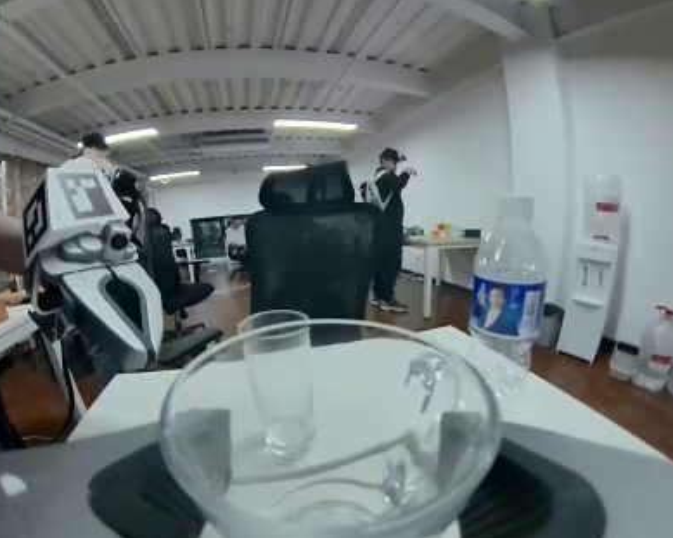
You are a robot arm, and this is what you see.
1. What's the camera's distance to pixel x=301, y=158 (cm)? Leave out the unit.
506.7
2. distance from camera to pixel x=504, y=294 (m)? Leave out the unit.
0.181
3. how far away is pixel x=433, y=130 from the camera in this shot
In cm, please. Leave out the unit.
319.7
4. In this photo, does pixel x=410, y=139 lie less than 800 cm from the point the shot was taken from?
yes
